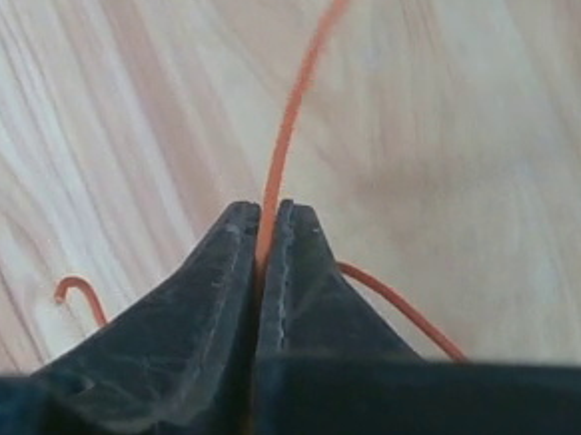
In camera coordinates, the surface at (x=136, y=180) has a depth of 21.4 cm.
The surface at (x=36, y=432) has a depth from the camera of 4.0 cm.
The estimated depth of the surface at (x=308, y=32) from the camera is 20.1 cm.
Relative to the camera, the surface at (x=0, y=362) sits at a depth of 23.0 cm.
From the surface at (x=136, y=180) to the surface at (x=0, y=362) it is 6.2 cm.
